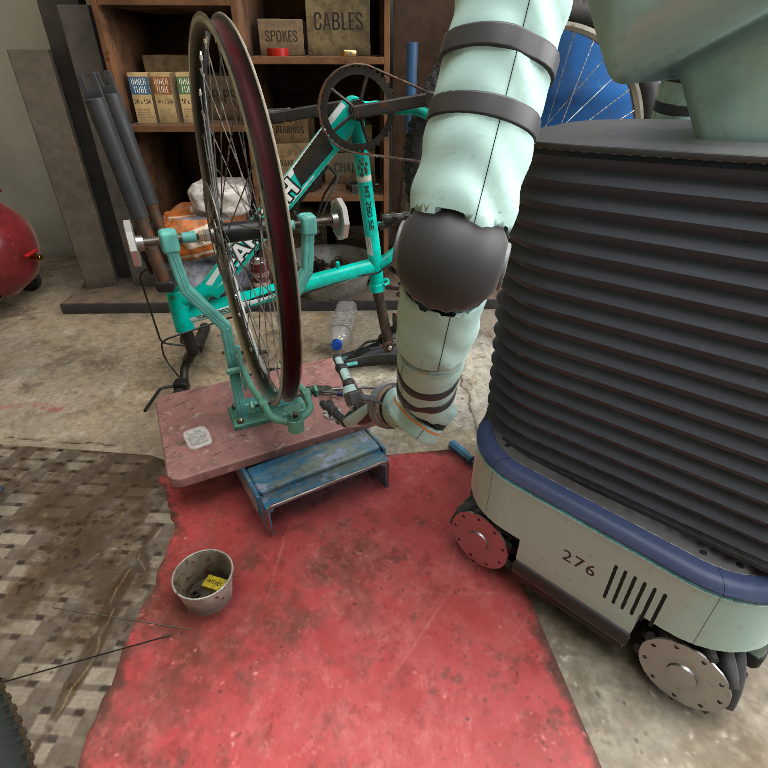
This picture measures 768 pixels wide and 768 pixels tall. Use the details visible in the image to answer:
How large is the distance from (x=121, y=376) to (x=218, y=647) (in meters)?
0.877

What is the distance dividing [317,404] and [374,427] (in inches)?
6.81

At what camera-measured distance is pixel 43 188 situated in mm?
2021

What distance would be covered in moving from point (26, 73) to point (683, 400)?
1.824 meters

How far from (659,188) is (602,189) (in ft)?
0.182

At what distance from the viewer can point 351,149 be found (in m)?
1.080

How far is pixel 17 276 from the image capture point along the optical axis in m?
1.630

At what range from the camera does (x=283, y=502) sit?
89.7 cm

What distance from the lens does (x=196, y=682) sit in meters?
0.715

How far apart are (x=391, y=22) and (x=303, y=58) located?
0.546 m

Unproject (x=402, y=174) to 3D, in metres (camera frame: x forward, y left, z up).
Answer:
(1.740, -0.063, 0.708)

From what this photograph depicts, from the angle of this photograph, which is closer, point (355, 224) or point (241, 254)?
point (241, 254)

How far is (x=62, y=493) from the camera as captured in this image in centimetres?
101.8

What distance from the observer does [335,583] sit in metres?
0.848

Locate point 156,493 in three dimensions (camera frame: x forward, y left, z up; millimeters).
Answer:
(1019, 451, -217)

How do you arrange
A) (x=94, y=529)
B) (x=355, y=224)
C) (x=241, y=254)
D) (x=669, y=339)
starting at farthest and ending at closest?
(x=355, y=224)
(x=241, y=254)
(x=94, y=529)
(x=669, y=339)

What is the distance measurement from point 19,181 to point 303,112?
5.021 ft

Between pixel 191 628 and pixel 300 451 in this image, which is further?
pixel 300 451

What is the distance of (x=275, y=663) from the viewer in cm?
73.8

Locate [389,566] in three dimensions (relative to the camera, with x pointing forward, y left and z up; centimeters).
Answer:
(87.6, -0.9, -31.1)

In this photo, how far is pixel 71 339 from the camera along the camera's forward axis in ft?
5.103

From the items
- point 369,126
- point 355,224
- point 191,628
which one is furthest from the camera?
point 355,224

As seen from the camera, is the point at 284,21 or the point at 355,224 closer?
the point at 284,21
